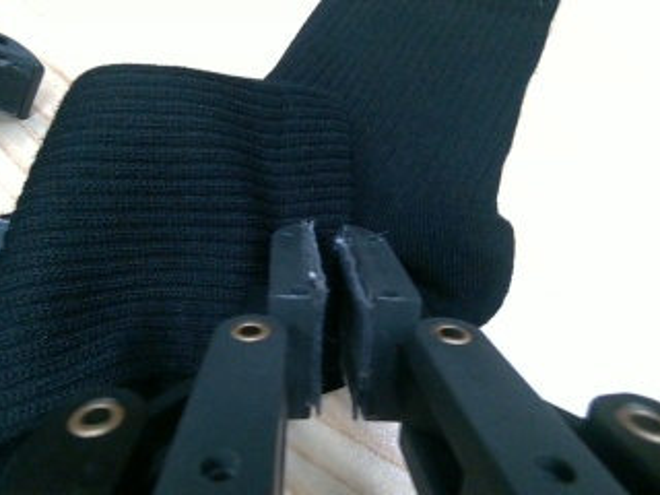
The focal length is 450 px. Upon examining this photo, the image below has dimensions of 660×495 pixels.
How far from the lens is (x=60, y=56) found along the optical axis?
14.4 centimetres

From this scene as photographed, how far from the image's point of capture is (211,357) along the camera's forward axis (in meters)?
0.060

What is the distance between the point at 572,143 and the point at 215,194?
0.358 feet

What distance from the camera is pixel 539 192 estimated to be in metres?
0.131

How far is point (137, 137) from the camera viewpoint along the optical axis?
0.257 feet

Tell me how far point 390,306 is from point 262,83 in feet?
0.176

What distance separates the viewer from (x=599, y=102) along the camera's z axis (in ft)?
0.478

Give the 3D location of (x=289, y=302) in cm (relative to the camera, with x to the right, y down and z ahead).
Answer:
(-0.6, 0.9, 7.0)

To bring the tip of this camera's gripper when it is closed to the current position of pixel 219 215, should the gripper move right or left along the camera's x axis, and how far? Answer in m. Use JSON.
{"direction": "left", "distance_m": 0.020}

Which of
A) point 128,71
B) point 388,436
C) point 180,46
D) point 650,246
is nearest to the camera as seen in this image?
point 128,71

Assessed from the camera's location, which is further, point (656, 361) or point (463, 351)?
point (656, 361)

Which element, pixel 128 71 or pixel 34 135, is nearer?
pixel 128 71

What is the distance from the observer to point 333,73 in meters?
0.123

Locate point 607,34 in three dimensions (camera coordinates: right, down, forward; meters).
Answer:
(0.092, -0.071, 0.158)

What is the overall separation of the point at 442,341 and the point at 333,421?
0.047 metres

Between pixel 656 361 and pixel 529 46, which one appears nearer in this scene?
pixel 656 361

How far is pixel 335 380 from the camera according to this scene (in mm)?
95

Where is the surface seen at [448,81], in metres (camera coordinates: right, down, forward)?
(0.032, -0.046, 0.127)

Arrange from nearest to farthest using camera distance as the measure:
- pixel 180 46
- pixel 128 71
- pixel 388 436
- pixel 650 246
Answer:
pixel 128 71
pixel 388 436
pixel 650 246
pixel 180 46

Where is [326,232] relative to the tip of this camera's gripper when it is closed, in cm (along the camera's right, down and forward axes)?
(0.1, -1.0, -1.4)

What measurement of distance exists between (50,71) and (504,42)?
14.6 cm

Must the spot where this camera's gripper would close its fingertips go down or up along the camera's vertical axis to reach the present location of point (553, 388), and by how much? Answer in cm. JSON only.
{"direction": "down", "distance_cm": 2.6}

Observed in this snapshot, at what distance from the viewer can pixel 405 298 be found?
7.1cm

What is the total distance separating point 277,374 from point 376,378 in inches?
0.88

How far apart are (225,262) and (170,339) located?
0.019 meters

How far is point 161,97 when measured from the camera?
0.081 metres

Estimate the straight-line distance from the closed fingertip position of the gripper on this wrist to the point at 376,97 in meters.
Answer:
0.048
